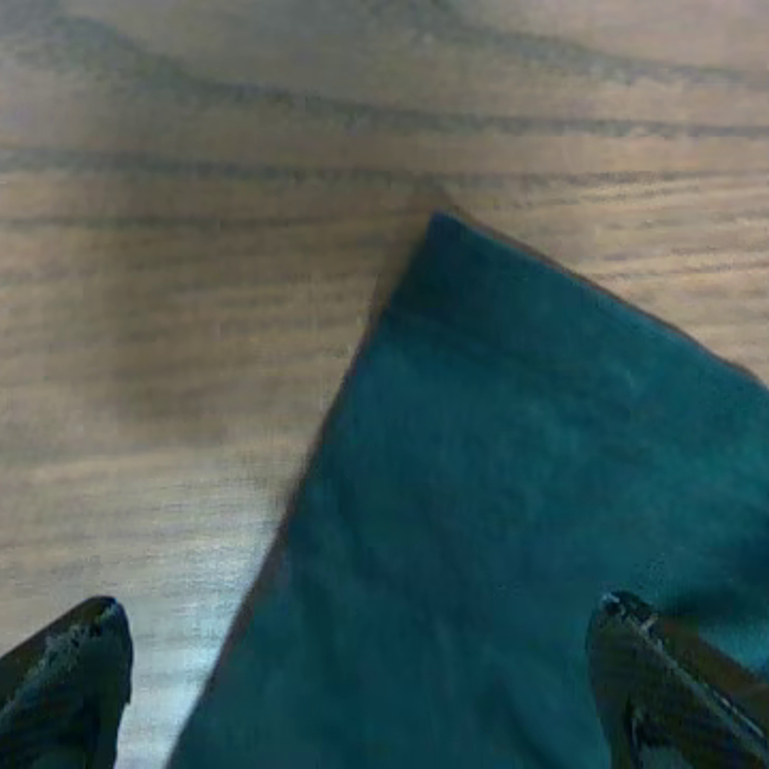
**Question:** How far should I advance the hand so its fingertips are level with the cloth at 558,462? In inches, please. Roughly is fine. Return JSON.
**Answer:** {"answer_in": 3}

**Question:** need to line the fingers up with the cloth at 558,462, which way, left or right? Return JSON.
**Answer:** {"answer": "right"}

